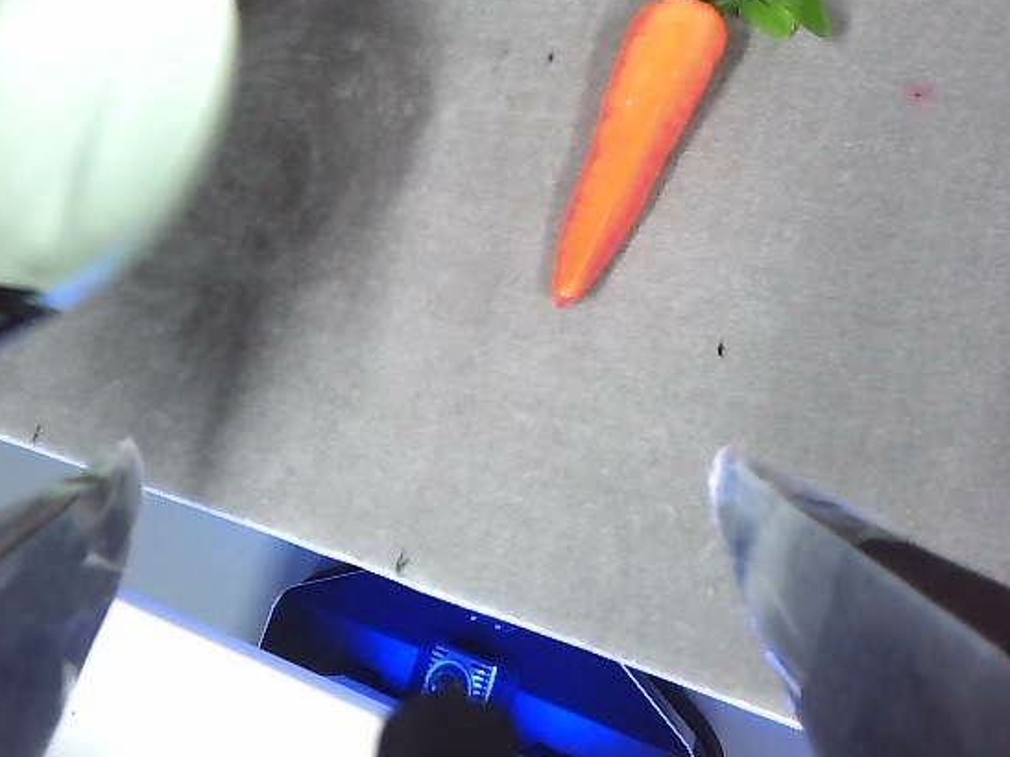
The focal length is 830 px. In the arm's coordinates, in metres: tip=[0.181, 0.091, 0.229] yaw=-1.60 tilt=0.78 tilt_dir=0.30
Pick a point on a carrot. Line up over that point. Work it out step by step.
Carrot: at (636, 139)
Going straight down, the gripper lands at: (600, 566)
Offset right in the image ≈ 0.031 m
Offset up in the image ≈ 0.169 m
Image right, in the arm's axes = (cos(yaw), sin(yaw)) = (cos(-1.60), sin(-1.60)) = (-0.029, -1.000)
Image up, in the arm's axes = (-sin(yaw), cos(yaw)) = (1.000, -0.029)
Move = offset right × image right + offset up × image up = 0.031 × (-0.029, -1.000) + 0.169 × (1.000, -0.029) = (0.168, -0.036) m
Goal = tip + move = (0.181, 0.091) + (0.168, -0.036) = (0.349, 0.055) m
Distance to move = √(0.168² + (-0.036)²) = 0.172 m
Lined up already (within 0.02 m)? 0.172 ≥ 0.02, so no
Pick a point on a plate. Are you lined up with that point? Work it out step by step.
Plate: at (78, 95)
Going straight down, the gripper lands at: (600, 566)
Offset right in the image ≈ -0.224 m
Offset up in the image ≈ 0.215 m
Image right, in the arm's axes = (cos(yaw), sin(yaw)) = (cos(-1.60), sin(-1.60)) = (-0.029, -1.000)
Image up, in the arm's axes = (-sin(yaw), cos(yaw)) = (1.000, -0.029)
Move = offset right × image right + offset up × image up = -0.224 × (-0.029, -1.000) + 0.215 × (1.000, -0.029) = (0.221, 0.218) m
Goal = tip + move = (0.181, 0.091) + (0.221, 0.218) = (0.402, 0.309) m
Distance to move = √(0.221² + 0.218²) = 0.310 m
Lined up (within 0.02 m)? 0.310 ≥ 0.02, so no
